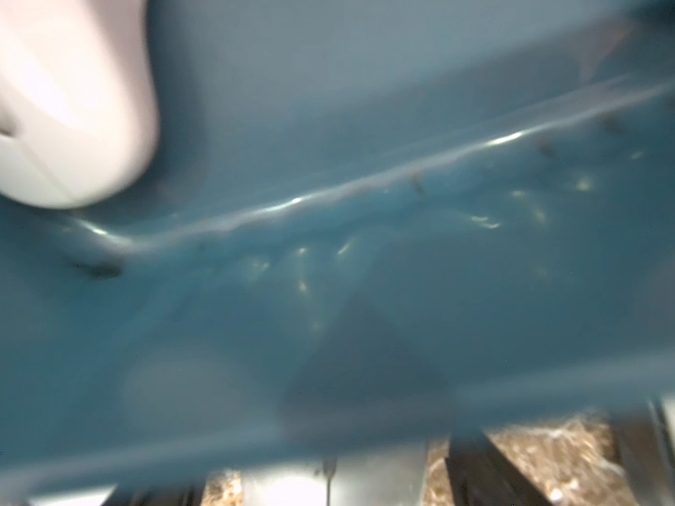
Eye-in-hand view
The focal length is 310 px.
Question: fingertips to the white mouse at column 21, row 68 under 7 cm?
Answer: no

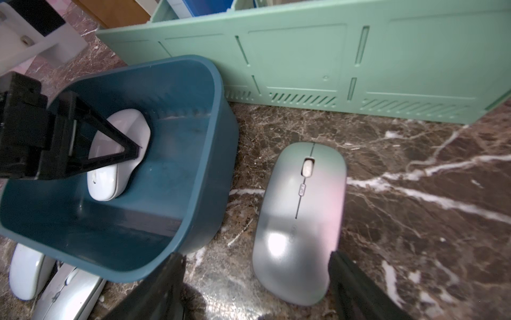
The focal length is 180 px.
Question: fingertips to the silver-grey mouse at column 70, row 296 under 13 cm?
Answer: no

